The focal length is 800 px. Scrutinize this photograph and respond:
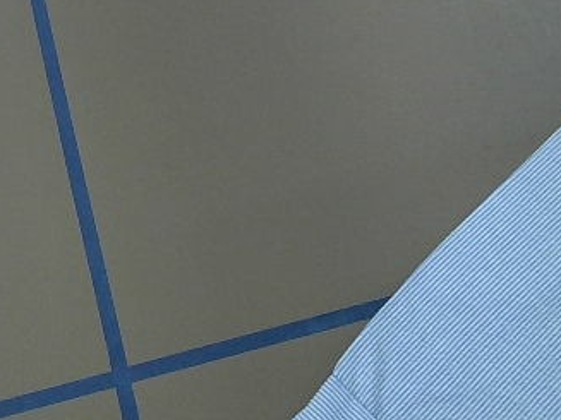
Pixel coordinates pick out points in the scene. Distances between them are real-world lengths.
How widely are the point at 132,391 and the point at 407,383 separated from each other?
16.2 cm

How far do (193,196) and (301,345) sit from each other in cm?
11.6

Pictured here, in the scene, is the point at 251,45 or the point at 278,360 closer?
the point at 278,360

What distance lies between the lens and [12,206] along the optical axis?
499mm

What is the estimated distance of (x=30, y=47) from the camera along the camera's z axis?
53.5cm

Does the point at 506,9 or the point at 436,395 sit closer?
the point at 436,395

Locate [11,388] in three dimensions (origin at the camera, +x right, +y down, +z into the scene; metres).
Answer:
(-0.161, 0.107, 0.464)

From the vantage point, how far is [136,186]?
1.661 ft

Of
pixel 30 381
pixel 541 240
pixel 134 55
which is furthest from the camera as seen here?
pixel 134 55

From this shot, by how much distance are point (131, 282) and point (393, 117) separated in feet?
0.65

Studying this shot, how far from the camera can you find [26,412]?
0.46m

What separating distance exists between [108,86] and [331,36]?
0.501 ft

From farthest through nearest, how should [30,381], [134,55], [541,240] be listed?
[134,55] → [541,240] → [30,381]

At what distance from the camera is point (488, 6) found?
1.815 ft

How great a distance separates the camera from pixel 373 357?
0.48m

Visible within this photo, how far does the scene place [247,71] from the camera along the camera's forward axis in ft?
1.75

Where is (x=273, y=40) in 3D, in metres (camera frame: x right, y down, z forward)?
(-0.005, -0.114, 0.541)

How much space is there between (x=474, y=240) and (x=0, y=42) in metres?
0.34

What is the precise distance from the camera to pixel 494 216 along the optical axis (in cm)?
50.6

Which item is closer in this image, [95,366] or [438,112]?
[95,366]

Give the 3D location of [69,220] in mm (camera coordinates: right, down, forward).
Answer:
(-134, 6, 498)

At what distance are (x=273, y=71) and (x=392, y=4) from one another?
0.09 metres

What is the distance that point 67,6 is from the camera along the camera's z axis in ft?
1.79
